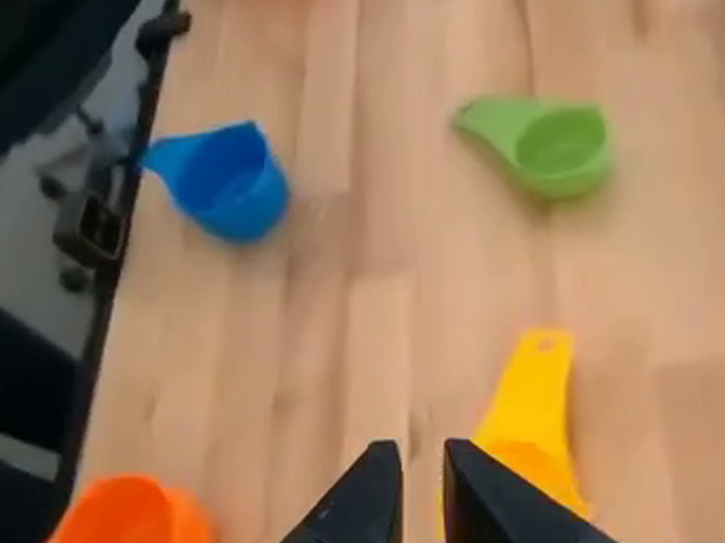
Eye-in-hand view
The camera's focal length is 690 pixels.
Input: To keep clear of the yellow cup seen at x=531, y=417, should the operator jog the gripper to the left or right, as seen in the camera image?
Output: Left
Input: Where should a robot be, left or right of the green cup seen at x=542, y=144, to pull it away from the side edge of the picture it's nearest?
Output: Left
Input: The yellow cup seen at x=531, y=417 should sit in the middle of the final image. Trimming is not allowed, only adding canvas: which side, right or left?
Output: Right
